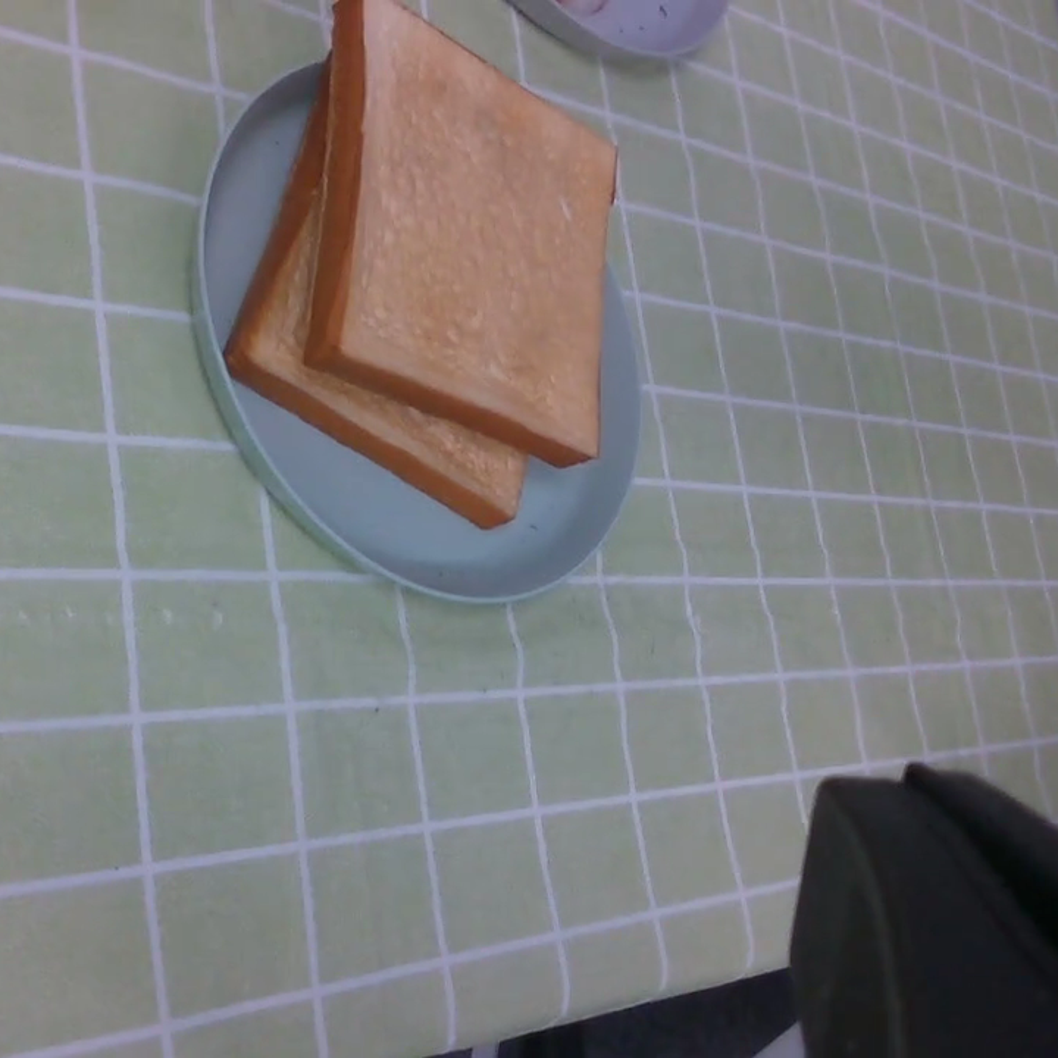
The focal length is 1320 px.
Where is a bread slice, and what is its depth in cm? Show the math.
Location: (469, 188)
Opposite edges: (450, 419), (480, 59)
Size in pixels = sqrt((480 - 450)^2 + (419 - 59)^2) = 361 px
Real size ≈ 11.8 cm
Distance = focal length * real size / size in pixels = 1320 * 11.8 / 361 = 43.1 cm
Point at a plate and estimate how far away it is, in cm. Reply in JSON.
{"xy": [378, 523], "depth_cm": 42.3}
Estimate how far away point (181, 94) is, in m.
0.416
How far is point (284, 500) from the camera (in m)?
0.390
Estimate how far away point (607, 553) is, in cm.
49.1
